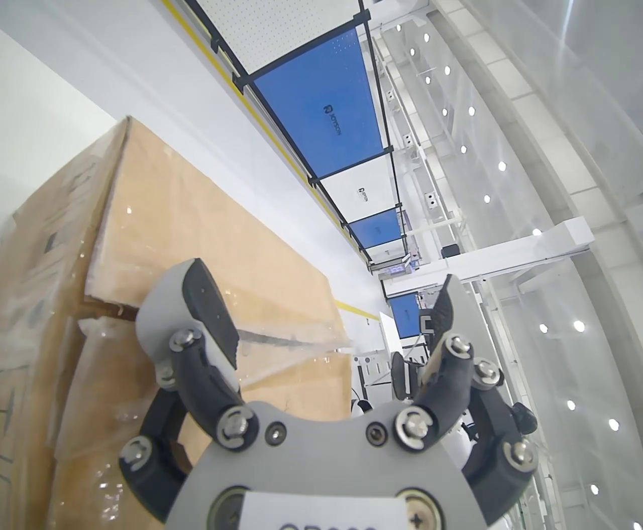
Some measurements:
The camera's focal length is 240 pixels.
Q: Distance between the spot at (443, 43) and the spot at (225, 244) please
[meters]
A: 10.766 m
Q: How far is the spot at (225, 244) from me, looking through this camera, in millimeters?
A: 183 mm
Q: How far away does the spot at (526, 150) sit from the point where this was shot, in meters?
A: 6.547 m
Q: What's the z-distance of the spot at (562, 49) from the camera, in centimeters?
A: 484.1 cm
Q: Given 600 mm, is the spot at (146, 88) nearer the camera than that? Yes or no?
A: no
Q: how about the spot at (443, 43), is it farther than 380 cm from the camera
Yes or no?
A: yes
